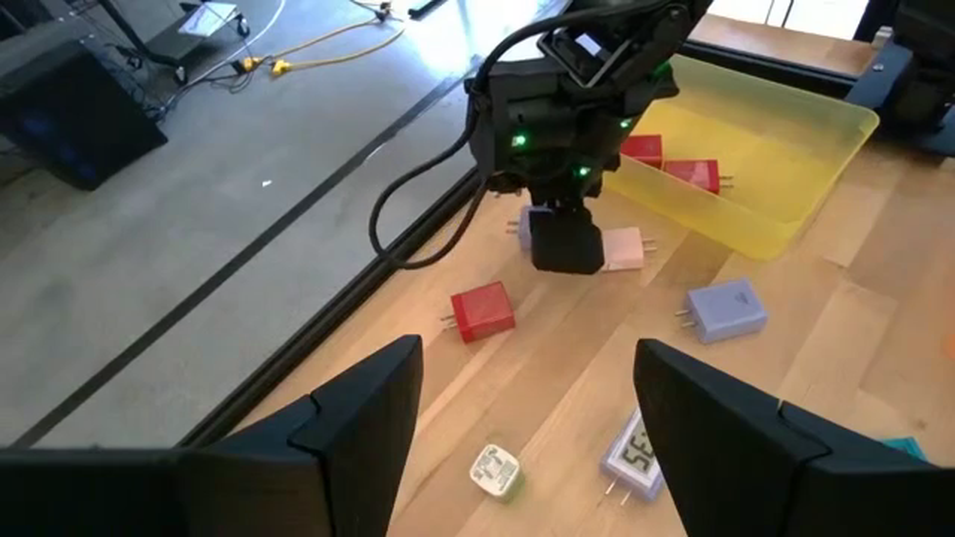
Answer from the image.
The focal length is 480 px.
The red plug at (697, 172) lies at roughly 52.5 cm from the camera.
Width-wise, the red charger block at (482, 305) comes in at 5.5 cm.
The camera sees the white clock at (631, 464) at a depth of 35.5 cm.
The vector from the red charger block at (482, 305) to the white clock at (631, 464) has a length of 19.8 cm.
